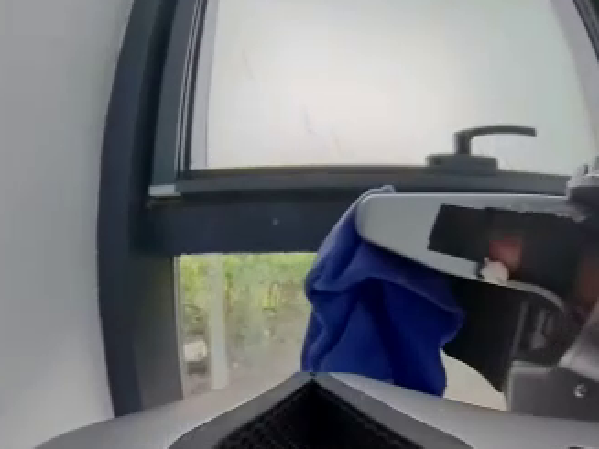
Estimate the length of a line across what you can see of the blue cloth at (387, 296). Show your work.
Real span ≈ 8.4 cm
Opposite edges: (306, 281), (461, 310)
Span in the image = sqrt((461 - 306)^2 + (310 - 281)^2) = 158 px
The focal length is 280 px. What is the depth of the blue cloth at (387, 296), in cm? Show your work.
Depth = focal length * real span / span in the image = 280 * 8.4 / 158 = 14.9 cm
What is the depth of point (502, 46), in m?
0.461
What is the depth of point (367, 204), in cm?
14.8
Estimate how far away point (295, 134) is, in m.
0.453
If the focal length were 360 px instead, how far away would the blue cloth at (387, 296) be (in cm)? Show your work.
Depth = focal length * real span / span in the image = 360 * 8.4 / 158 = 19.1 cm
